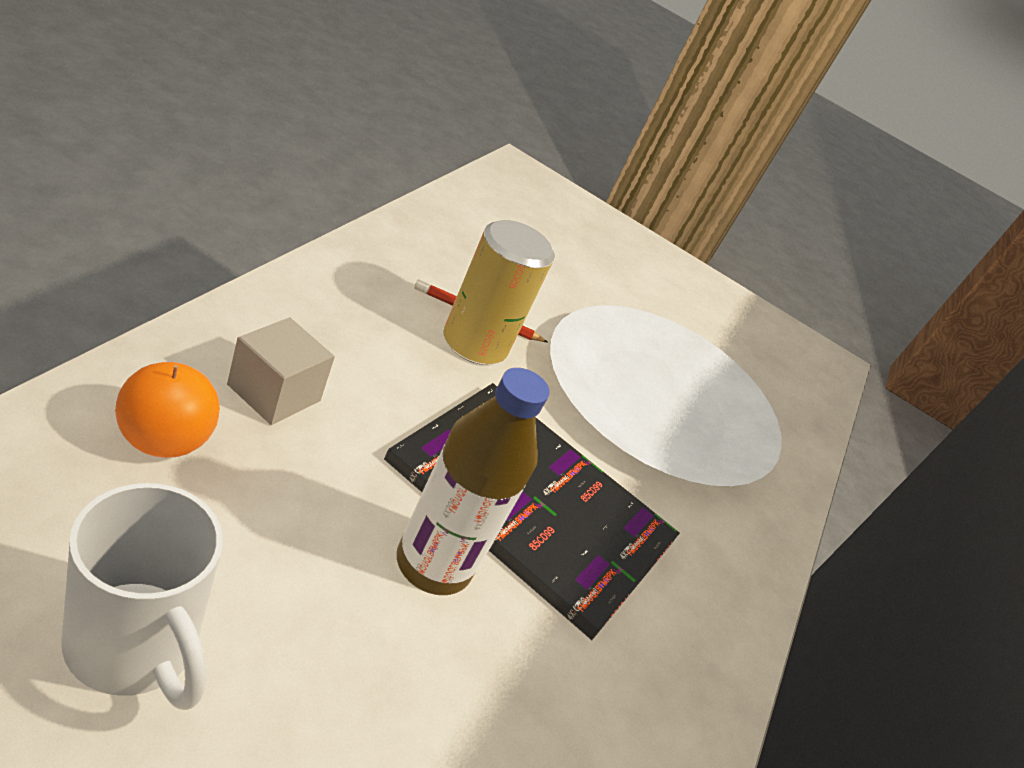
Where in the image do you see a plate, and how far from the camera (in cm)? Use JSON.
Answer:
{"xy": [666, 395], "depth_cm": 87.2}

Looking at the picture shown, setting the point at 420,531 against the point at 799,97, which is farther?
the point at 799,97

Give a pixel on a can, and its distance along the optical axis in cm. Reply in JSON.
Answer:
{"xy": [498, 291], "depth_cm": 74.7}

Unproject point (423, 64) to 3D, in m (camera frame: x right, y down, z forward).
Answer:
(-0.298, -1.077, 2.918)

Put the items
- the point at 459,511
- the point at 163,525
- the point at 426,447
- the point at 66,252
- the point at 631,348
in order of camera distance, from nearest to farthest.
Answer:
1. the point at 163,525
2. the point at 459,511
3. the point at 426,447
4. the point at 631,348
5. the point at 66,252

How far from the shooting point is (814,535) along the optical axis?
80.0 centimetres

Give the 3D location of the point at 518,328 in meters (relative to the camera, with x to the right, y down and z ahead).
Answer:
(0.006, -0.051, 0.788)

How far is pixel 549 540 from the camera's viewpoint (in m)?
0.66

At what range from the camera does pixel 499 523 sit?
1.838 ft

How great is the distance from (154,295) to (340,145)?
2.799ft

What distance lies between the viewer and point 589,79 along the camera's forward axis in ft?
11.26

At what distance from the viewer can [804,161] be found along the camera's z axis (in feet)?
12.05

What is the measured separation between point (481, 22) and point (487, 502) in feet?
10.81

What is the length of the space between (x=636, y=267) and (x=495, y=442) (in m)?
0.59

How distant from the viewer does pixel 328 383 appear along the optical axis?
2.333 ft

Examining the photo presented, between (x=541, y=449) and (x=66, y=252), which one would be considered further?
(x=66, y=252)

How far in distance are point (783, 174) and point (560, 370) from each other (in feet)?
9.69

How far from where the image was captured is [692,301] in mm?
1048

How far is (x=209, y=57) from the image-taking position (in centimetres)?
239.2
